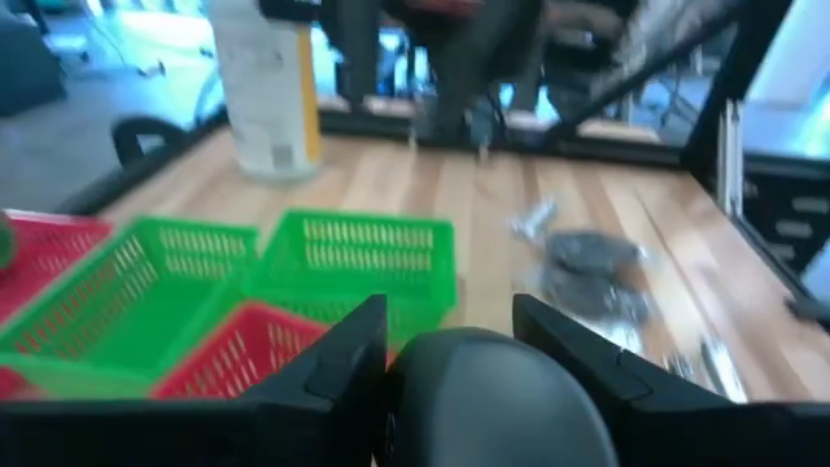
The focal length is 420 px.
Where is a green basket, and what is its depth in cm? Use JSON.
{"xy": [341, 257], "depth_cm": 40.1}
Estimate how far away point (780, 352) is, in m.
0.348
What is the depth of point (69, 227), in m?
0.351
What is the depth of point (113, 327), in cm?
32.8
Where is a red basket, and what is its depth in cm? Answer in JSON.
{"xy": [56, 239], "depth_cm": 35.6}
